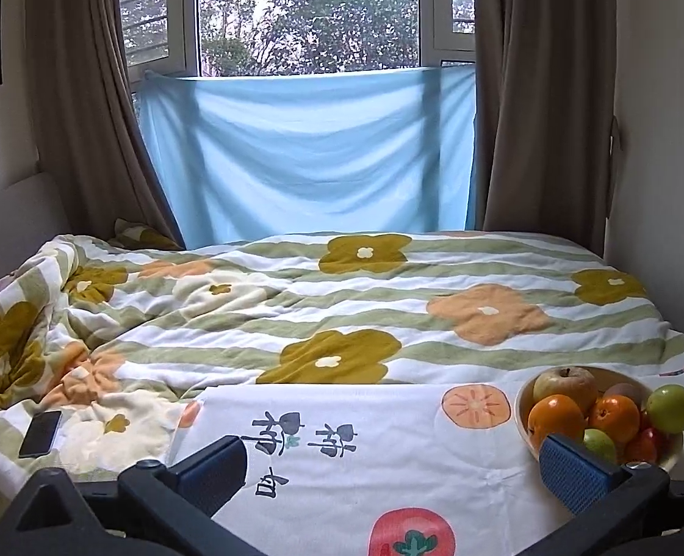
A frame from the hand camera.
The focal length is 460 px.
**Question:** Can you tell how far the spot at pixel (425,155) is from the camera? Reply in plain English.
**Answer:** The camera sees the spot at pixel (425,155) at a depth of 66.5 inches.

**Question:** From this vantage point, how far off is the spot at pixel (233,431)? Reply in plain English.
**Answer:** Looking through the camera, the spot at pixel (233,431) is about 19.3 inches away.

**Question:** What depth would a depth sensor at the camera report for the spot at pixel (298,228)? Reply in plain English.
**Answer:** The spot at pixel (298,228) sits 70.8 inches from the camera.

